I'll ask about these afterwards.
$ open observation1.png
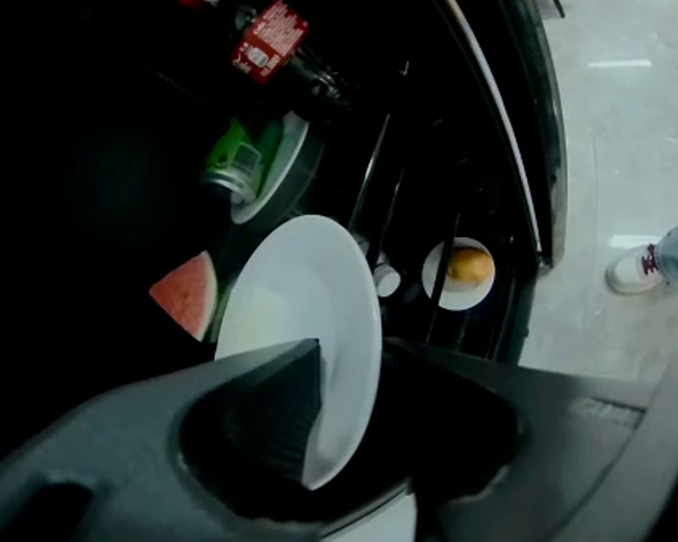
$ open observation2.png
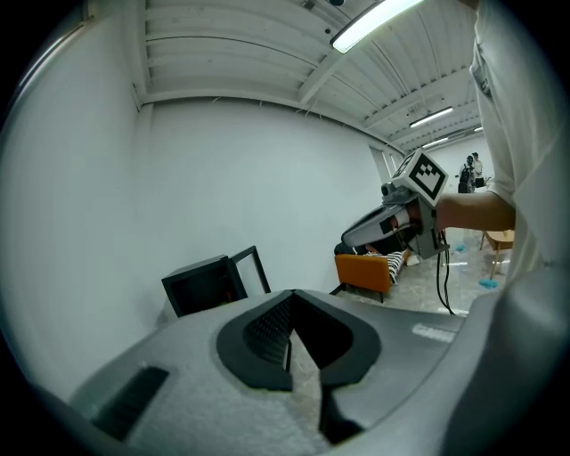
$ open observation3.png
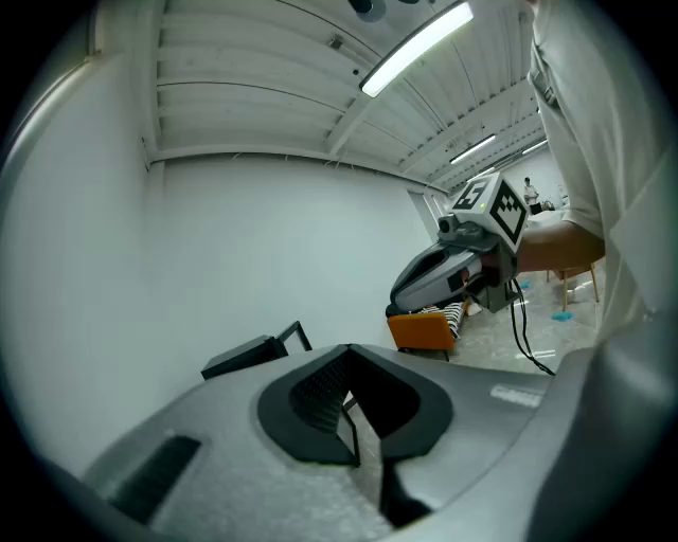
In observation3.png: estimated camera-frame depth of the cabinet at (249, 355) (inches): 25.5
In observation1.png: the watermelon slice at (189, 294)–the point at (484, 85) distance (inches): 14.0
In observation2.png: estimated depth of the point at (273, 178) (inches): 54.8
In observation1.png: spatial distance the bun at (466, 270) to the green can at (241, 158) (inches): 16.6
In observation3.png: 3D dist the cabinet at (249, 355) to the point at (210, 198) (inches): 51.2
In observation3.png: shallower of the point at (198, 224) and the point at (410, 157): point at (198, 224)
